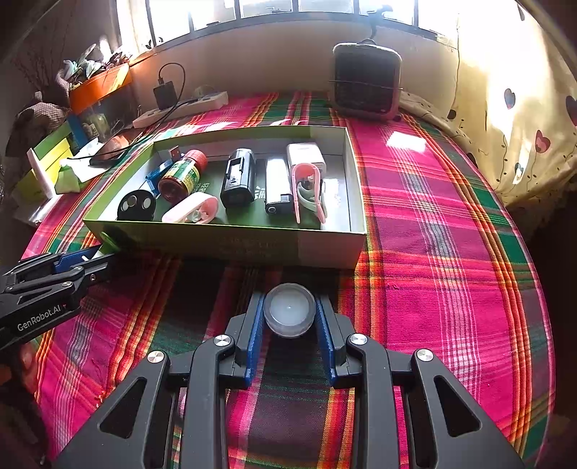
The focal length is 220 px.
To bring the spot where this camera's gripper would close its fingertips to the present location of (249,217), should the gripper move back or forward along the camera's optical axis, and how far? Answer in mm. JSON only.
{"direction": "forward", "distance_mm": 47}

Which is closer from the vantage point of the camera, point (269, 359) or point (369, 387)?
point (369, 387)

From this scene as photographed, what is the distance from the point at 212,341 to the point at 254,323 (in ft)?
0.067

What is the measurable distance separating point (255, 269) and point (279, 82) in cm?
50.5

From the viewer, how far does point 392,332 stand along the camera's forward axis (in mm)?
112

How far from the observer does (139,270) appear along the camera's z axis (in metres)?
0.151

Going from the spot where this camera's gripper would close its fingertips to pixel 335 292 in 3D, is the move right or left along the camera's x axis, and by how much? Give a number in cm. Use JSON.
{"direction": "right", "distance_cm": 2.9}

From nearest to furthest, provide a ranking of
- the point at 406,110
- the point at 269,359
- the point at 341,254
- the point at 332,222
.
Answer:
the point at 269,359 → the point at 341,254 → the point at 332,222 → the point at 406,110

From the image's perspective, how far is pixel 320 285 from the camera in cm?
13.6

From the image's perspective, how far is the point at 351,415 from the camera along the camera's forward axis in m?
0.085

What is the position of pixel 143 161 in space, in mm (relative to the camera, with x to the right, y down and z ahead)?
(-179, -101, 221)

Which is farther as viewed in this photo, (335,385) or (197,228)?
(197,228)

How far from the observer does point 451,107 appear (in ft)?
1.097

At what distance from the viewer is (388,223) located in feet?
0.539

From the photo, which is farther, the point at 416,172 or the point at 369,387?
the point at 416,172

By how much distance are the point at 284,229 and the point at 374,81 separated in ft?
1.009

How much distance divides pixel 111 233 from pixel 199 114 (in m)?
0.366

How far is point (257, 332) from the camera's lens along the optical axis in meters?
0.088

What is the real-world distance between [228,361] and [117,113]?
0.771m

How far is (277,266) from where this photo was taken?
146mm

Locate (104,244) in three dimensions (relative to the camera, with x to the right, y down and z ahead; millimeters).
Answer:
(-152, 1, 139)

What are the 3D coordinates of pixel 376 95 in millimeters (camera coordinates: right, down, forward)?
(140, -228, 270)

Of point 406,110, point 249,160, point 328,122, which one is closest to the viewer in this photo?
point 249,160

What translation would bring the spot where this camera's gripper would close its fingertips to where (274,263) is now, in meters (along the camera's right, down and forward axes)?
(-0.009, -0.023, 0.015)

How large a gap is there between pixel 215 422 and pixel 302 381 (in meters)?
0.068

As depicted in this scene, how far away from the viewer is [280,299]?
0.112 meters

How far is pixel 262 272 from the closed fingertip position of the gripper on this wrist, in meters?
0.028
